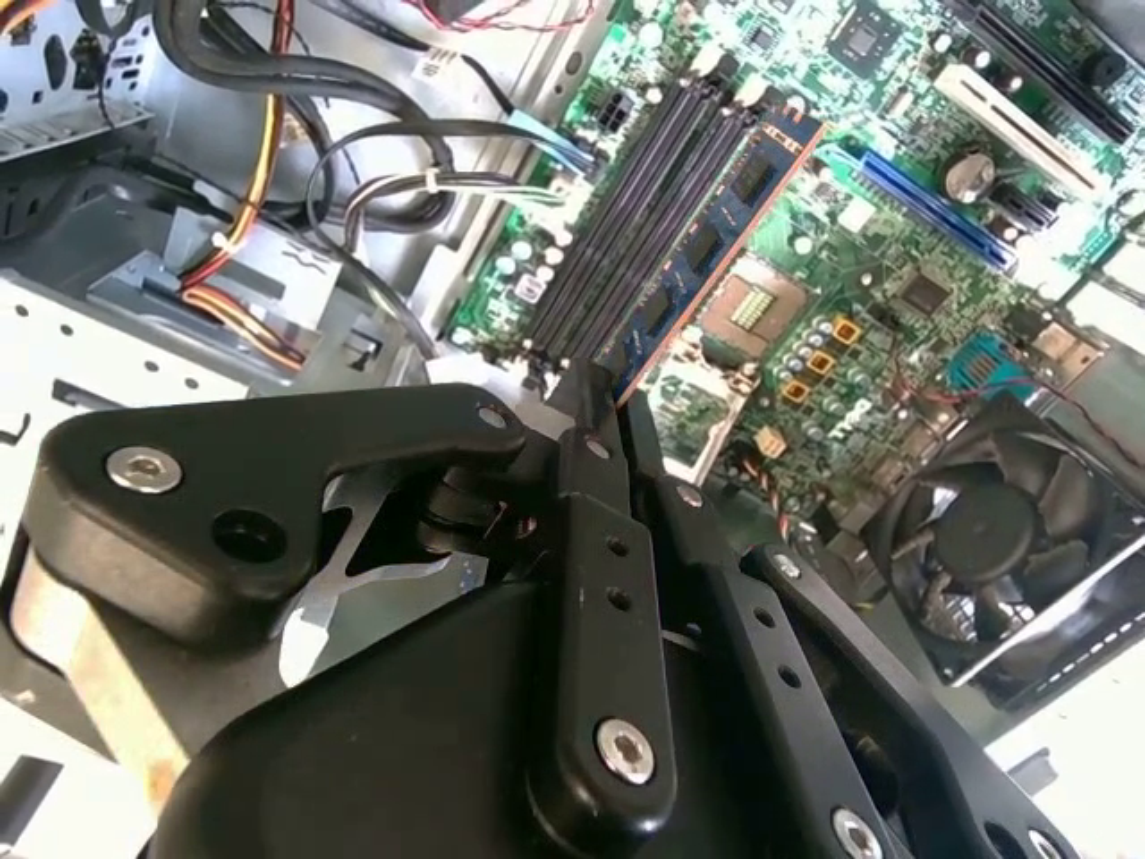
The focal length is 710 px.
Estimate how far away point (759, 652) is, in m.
0.082
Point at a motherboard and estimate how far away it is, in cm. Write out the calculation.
Location: (877, 251)
Opposite edges: (582, 86), (1098, 355)
Size in the image = sqrt((1098 - 582)^2 + (355 - 86)^2) = 582 px
Physical size: about 25.2 cm
Distance from the camera = focal length * physical size / size in the image = 710 * 25.2 / 582 = 30.7 cm
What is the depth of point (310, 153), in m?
0.288
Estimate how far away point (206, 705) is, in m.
0.063
